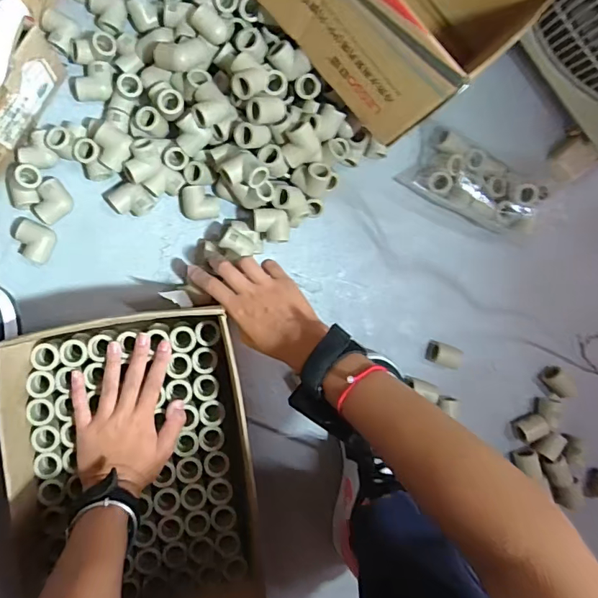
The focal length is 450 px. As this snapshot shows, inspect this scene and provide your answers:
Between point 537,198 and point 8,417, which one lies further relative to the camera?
point 537,198

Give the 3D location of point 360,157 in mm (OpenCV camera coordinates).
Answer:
(77, -185, 579)

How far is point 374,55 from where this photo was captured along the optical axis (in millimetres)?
426

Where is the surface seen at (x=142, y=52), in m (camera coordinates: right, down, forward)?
(-0.187, -0.294, 0.498)

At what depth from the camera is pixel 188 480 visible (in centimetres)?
48.8

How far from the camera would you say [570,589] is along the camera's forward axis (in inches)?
9.57

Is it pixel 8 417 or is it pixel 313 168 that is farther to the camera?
pixel 313 168

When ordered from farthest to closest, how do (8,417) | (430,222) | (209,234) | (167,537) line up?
1. (430,222)
2. (209,234)
3. (167,537)
4. (8,417)

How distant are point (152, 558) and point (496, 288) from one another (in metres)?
0.543

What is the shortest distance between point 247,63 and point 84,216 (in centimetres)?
26.2

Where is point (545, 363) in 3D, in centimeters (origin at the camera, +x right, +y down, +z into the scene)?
(33.1, 8.3, 65.7)

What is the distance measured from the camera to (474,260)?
2.120ft

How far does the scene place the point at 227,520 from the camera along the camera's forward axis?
1.624 ft

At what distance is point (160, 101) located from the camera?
18.63 inches

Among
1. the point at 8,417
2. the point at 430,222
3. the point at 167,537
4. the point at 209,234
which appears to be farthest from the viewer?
the point at 430,222

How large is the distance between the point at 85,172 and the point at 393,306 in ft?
1.393

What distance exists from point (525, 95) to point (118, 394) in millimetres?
646

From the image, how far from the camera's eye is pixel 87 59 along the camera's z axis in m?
0.482

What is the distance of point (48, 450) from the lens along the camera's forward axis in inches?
17.81

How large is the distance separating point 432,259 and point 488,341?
0.140 m

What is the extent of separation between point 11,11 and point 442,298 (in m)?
0.576

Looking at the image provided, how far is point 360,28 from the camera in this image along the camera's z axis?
0.414 meters

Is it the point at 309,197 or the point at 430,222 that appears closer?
the point at 309,197
